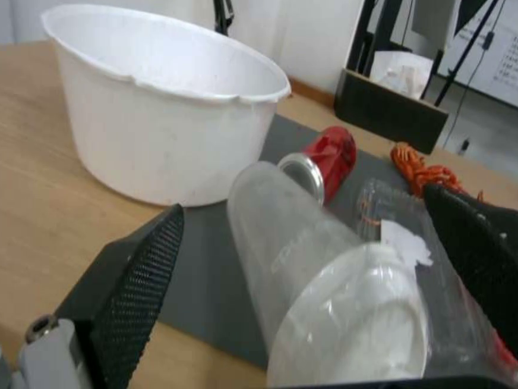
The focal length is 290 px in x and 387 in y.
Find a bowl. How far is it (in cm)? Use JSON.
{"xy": [164, 115], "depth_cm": 21.1}
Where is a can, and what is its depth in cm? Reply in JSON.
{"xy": [325, 153], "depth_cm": 31.5}
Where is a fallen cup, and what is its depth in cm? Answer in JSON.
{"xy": [325, 282], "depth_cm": 12.5}
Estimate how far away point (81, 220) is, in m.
0.229
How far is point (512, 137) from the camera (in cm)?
252.8
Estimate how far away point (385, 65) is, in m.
0.656
